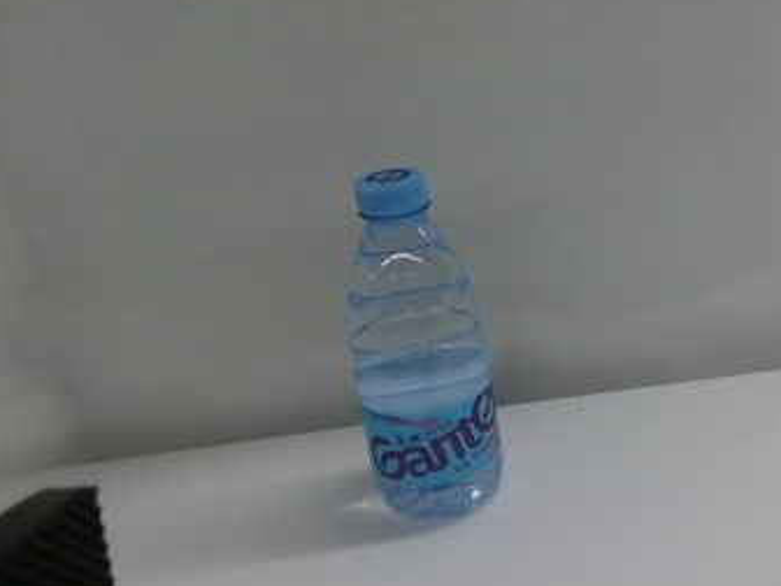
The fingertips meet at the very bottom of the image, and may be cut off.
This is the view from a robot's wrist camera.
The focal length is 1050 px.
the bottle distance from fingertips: 14.4 in
